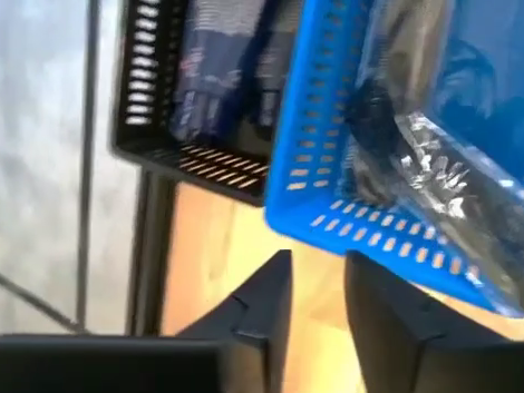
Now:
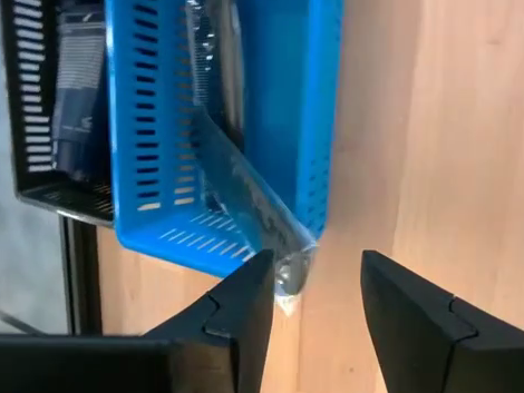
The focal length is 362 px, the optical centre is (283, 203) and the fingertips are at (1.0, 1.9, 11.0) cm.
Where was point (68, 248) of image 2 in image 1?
[145, 214]
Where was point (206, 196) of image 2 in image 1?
[347, 181]
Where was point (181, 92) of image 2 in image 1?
[348, 58]
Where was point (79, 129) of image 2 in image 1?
[223, 82]
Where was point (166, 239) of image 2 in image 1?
[322, 228]
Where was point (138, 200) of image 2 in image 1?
[290, 177]
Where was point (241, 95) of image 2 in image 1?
[437, 65]
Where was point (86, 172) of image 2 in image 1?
[220, 133]
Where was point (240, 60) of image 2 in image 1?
[444, 29]
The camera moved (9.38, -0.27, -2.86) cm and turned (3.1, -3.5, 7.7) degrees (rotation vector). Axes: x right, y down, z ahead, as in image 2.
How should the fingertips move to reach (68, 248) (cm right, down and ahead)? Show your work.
Match in image 1: (145, 214)
Lens distortion: small
Without the rotation = (145, 214) rotated by (-3.1, 3.5, -7.7) degrees = (173, 250)
Disparity in x = 173 - 68 = 105 px
Pixels from centre = 173 - 283 = -110 px
Depth = (focal length * move right - pixels from centre * move ahead) / disparity = (362 * 9.38 - (-110) * (-2.86)) / 105 = (3395.56 - 314.6) / 105 = 3080.96 / 105 = 29.3 cm
Right of the camera = (x - centre x) * depth / focal length = (68 - 283) * 29.3 / 362 = -17.4 cm
Down from the camera = (y - centre y) * depth / focal length = (248 - 203) * 29.3 / 362 = 3.6 cm
From the fingertips = (right, down, depth) - fingertips = (-17.4, 3.6, 29.3) - (1.0, 1.9, 11.0) = (-18.4, 1.7, 18.3) cm
Between the fingers? no
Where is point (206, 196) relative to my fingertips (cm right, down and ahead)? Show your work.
Match in image 1: (347, 181)
Lens distortion: small
Without the rotation = (347, 181) rotated by (-3.1, 3.5, -7.7) degrees = (368, 190)
Disparity in x = 368 - 206 = 162 px
Pixels from centre = 368 - 283 = 85 px
Depth = (focal length * move right - pixels from centre * move ahead) / disparity = (362 * 9.38 - 85 * (-2.86)) / 162 = (3395.56 - (-243.1)) / 162 = 3638.66 / 162 = 22.5 cm
Right of the camera = (x - centre x) * depth / focal length = (206 - 283) * 22.5 / 362 = -4.8 cm
Down from the camera = (y - centre y) * depth / focal length = (196 - 203) * 22.5 / 362 = -0.4 cm
From the fingertips = (right, down, depth) - fingertips = (-4.8, -0.4, 22.5) - (1.0, 1.9, 11.0) = (-5.8, -2.3, 11.5) cm
Between the fingers? no
